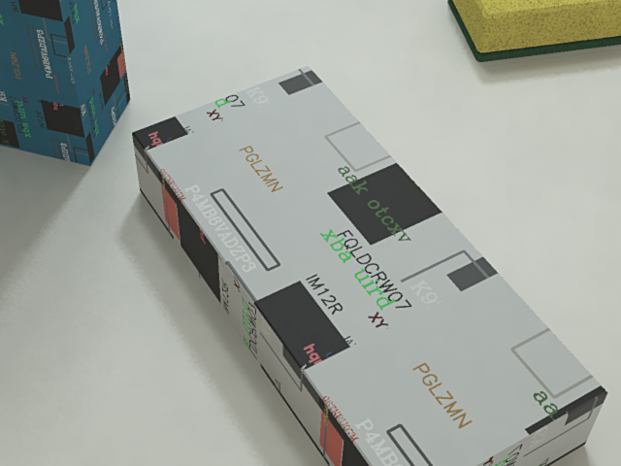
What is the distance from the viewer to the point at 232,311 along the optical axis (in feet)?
1.566

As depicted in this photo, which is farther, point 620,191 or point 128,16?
point 128,16

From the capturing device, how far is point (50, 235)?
52.0 cm

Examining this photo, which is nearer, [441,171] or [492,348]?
[492,348]

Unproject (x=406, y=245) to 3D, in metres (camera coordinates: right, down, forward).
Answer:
(0.042, 0.005, 0.466)

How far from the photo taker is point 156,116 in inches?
22.77

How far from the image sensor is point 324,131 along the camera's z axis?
51.2 centimetres

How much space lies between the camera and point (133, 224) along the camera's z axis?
1.727 feet

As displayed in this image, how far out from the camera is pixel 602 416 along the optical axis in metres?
0.461

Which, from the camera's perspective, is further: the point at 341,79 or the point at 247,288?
the point at 341,79

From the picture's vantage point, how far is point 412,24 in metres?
0.636

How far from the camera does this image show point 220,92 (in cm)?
59.2

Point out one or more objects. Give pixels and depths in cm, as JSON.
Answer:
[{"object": "box", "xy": [359, 287], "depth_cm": 45.0}]

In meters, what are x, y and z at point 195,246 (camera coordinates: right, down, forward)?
(-0.053, 0.006, 0.489)

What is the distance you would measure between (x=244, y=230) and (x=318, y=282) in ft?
0.143

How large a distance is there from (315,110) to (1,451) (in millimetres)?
217

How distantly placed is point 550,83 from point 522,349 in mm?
225

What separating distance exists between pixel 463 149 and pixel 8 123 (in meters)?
0.240
